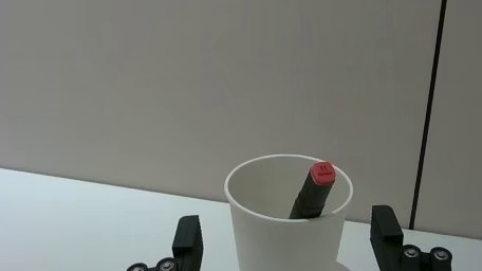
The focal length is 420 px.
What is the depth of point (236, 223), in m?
0.273
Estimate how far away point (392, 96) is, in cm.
38.1
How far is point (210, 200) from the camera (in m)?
0.475
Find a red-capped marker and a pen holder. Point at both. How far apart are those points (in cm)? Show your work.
Red-capped marker: pixel (313, 190), depth ≈ 23.4 cm
Pen holder: pixel (284, 253), depth ≈ 25.2 cm
Difference across the image ≈ 4.5 cm
Depth difference = 25.2 − 23.4 = 1.8 cm
Straight-line distance = √(difference across the image² + depth difference²) = √(4.5² + 1.8²) = 4.8 cm
